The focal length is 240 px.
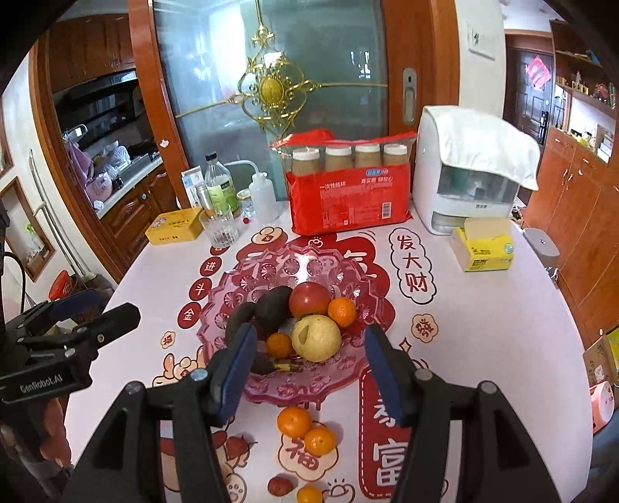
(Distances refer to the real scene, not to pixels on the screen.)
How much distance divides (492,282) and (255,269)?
1.600ft

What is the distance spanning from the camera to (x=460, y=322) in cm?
35.0

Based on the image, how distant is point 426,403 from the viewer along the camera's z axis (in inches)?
2.40

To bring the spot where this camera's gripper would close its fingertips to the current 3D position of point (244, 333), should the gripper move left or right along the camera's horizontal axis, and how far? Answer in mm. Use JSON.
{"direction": "left", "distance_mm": 33}

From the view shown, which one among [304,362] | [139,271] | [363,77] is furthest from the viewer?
[139,271]

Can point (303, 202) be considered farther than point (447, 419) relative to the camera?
Yes

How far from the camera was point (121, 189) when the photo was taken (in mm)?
1092

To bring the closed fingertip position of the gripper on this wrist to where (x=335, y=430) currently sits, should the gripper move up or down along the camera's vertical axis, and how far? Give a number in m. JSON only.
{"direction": "down", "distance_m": 0.185}

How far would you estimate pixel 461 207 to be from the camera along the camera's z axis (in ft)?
1.387

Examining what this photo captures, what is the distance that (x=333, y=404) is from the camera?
29.0 cm

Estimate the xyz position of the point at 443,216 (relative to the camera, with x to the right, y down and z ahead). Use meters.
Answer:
(0.300, -0.112, 0.464)

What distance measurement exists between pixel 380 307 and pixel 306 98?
52.6cm

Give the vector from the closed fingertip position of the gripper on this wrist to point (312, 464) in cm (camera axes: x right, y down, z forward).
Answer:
(0.2, 22.4, 10.0)

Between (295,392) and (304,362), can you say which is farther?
(304,362)

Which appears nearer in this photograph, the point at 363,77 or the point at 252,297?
the point at 252,297

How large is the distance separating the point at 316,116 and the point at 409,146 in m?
0.252

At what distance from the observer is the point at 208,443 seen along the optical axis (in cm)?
4.8

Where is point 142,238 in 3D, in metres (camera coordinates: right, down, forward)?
(-1.152, -0.193, 1.325)

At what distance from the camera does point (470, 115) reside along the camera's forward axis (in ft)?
1.056

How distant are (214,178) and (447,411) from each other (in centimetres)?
64.7

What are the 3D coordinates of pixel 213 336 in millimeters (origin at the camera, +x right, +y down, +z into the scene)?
(-145, 105, 324)

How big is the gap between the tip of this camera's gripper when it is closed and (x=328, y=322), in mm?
187

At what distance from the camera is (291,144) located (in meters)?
0.429

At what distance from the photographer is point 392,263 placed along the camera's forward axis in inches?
18.36

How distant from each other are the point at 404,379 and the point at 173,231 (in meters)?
0.667

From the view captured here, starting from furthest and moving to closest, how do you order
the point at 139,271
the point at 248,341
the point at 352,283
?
the point at 139,271 > the point at 352,283 > the point at 248,341
